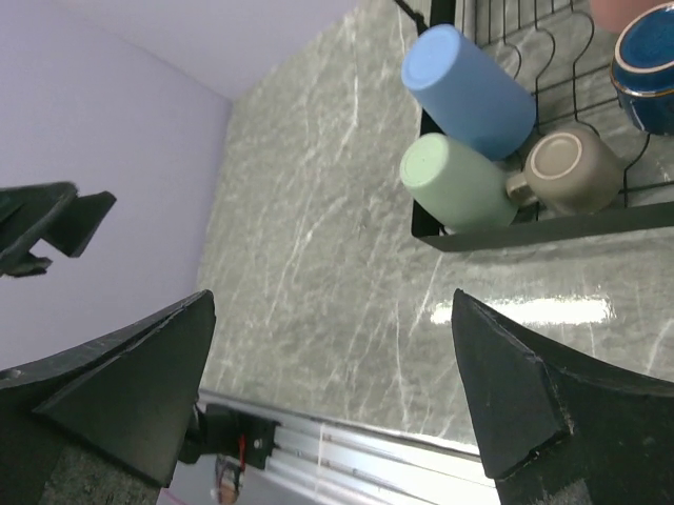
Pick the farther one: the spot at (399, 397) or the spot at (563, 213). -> the spot at (399, 397)
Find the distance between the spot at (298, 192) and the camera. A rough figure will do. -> 73 centimeters
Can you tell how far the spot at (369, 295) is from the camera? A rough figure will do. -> 54 centimeters
